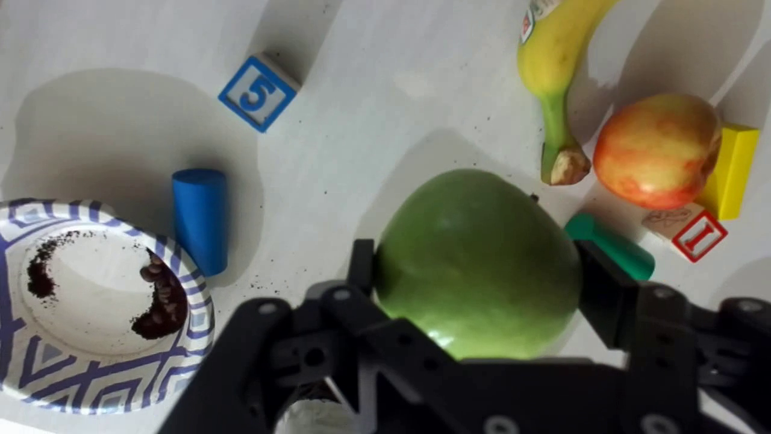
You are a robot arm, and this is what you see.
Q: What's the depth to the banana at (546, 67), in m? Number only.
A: 0.239
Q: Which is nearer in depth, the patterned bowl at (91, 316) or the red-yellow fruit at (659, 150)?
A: red-yellow fruit
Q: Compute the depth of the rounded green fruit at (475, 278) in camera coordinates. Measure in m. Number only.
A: 0.137
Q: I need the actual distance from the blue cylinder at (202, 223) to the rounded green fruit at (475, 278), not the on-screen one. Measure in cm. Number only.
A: 18.2
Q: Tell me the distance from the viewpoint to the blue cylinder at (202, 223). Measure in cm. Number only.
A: 25.7
